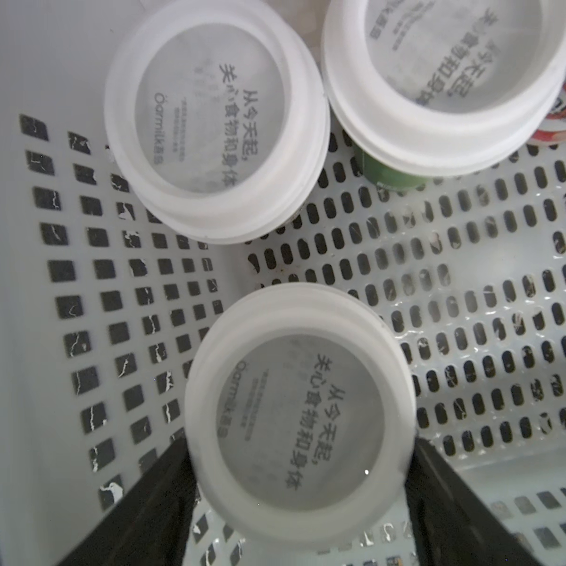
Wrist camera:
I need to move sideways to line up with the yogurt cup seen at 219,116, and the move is 2.7 centimetres left.
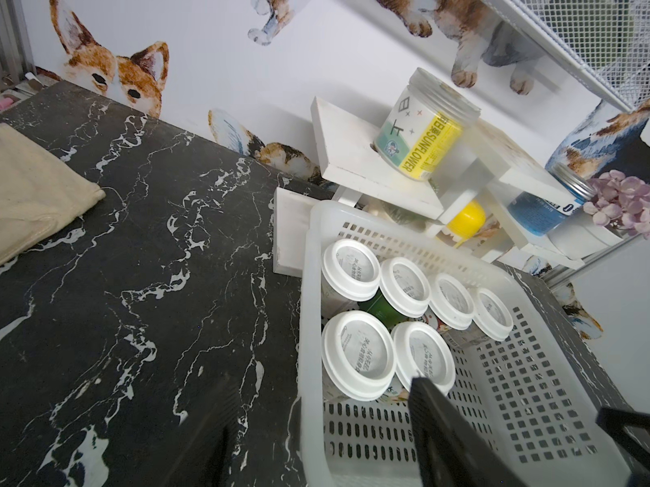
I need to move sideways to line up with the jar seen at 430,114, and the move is 10.7 centimetres right.
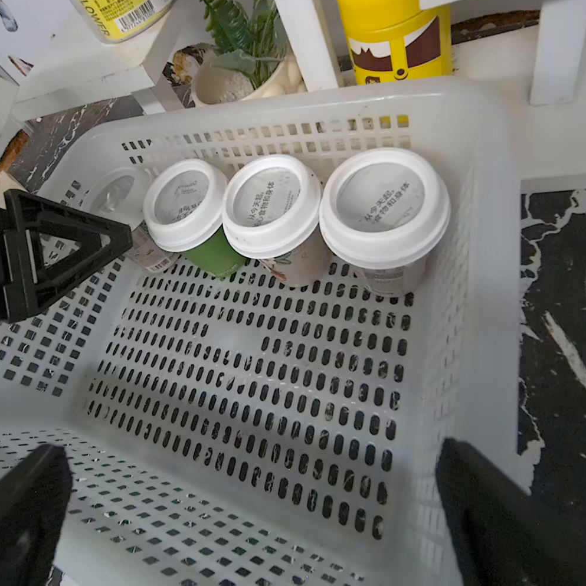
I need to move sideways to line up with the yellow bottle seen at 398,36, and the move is 9.6 centimetres right.
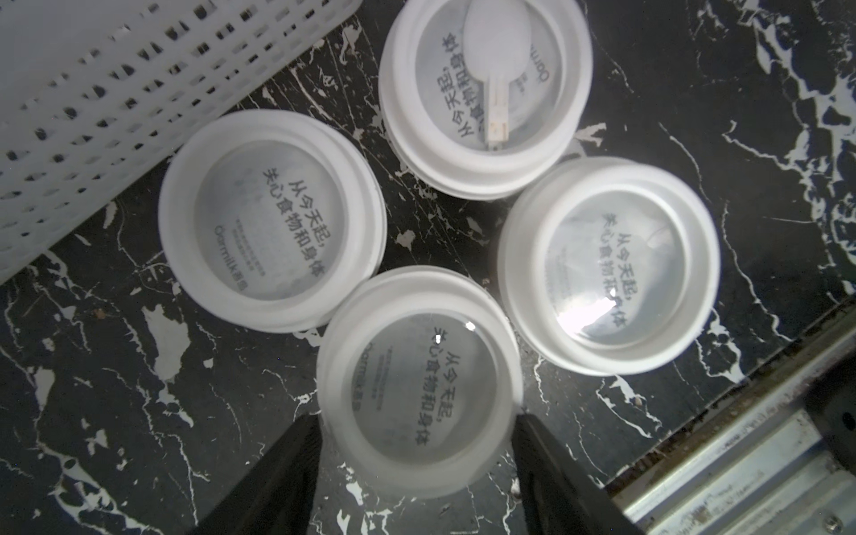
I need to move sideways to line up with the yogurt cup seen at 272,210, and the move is 5.2 centimetres left.
